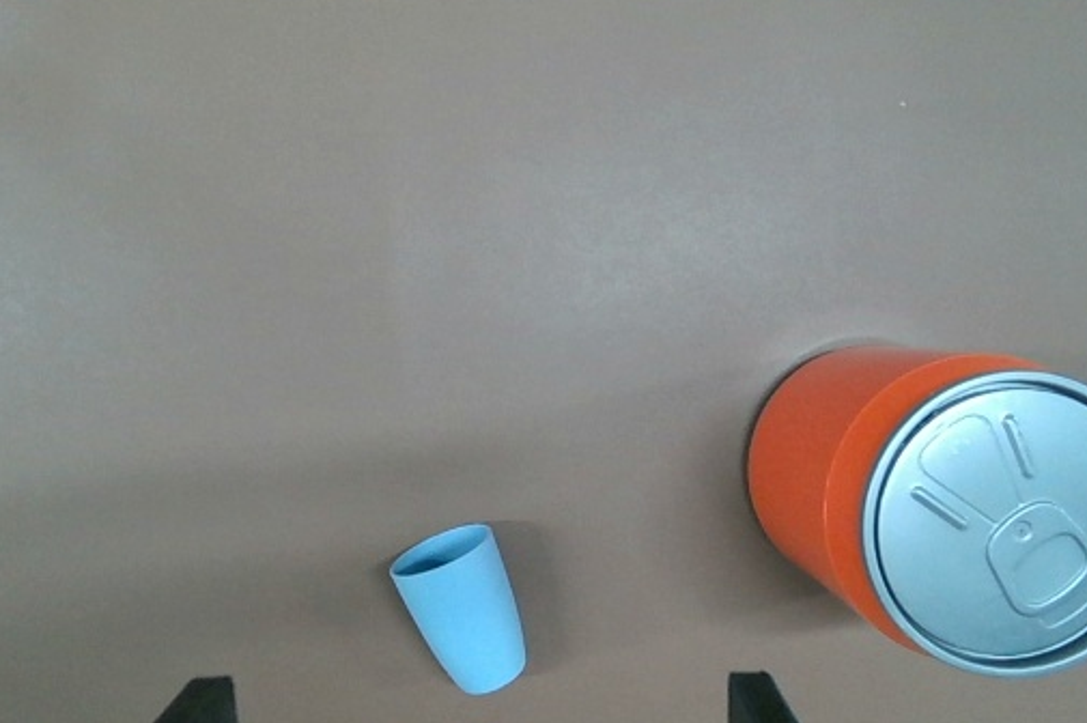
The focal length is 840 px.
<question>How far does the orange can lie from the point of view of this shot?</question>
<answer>44.3cm</answer>
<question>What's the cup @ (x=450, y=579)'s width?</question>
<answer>7.2cm</answer>
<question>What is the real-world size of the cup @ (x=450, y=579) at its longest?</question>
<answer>12.1cm</answer>
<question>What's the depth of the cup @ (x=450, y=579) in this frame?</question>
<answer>58.2cm</answer>
